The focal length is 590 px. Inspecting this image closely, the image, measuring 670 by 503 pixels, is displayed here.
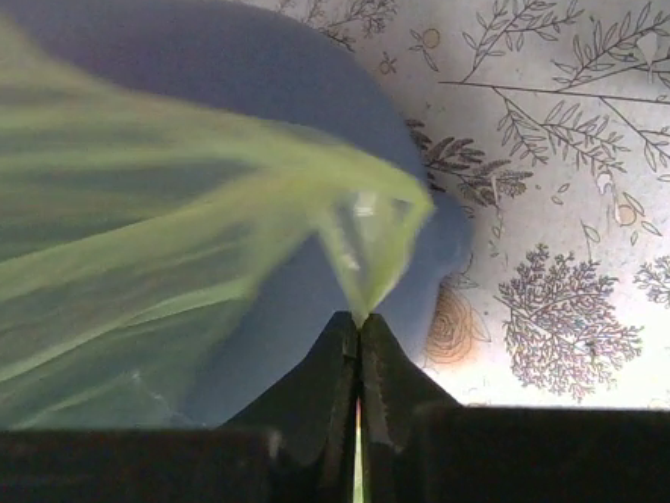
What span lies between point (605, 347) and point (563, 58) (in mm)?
108

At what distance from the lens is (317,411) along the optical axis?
84mm

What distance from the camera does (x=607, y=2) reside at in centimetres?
19.3

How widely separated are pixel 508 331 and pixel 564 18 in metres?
0.123

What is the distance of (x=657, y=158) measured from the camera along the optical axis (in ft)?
0.633

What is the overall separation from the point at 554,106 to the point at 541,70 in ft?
0.047

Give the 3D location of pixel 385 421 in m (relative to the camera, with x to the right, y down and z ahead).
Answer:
(0.007, 0.023, 0.079)

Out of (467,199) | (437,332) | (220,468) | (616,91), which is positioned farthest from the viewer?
(437,332)

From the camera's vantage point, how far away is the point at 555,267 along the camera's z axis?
0.225 meters

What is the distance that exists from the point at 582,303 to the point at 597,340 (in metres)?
0.015

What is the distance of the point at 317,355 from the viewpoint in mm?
109

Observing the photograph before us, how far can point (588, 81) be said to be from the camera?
20.3 cm

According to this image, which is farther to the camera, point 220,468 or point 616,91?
point 616,91

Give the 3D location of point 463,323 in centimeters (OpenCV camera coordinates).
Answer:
(5.7, 3.2, 26.1)

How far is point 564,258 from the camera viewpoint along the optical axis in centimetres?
22.2

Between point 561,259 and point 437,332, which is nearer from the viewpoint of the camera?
point 561,259

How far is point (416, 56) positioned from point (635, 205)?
109mm

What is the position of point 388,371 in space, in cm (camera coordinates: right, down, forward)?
(0.9, 2.0, 10.0)

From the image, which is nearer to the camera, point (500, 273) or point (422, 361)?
point (500, 273)

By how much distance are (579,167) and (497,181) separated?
0.034 meters

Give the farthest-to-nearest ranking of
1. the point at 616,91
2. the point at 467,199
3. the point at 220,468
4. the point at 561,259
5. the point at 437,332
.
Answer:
the point at 437,332 > the point at 467,199 > the point at 561,259 > the point at 616,91 > the point at 220,468

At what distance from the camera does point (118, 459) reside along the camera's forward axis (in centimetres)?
3.4

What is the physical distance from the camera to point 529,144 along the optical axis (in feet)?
0.729
